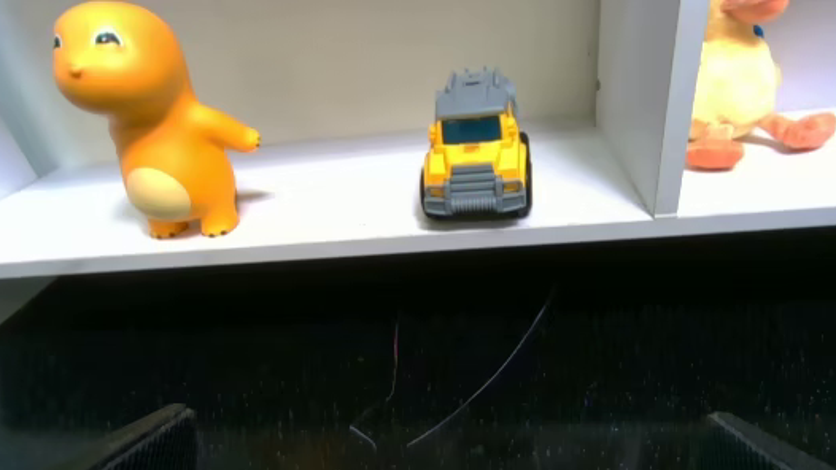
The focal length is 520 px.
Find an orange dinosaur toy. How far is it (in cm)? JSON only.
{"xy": [158, 135], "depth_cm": 28.7}
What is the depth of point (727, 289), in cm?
36.7
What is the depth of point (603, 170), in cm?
33.8
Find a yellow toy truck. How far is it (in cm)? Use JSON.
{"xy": [476, 151], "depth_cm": 28.0}
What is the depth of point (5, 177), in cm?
46.7
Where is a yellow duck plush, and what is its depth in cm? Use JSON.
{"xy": [738, 88], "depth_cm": 31.9}
